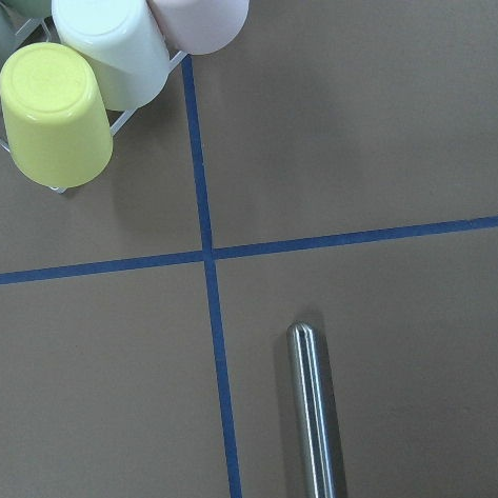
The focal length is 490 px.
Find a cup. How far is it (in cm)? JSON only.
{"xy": [57, 126], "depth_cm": 30.0}
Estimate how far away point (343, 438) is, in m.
0.422
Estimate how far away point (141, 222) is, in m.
0.444
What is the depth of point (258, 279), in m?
0.436
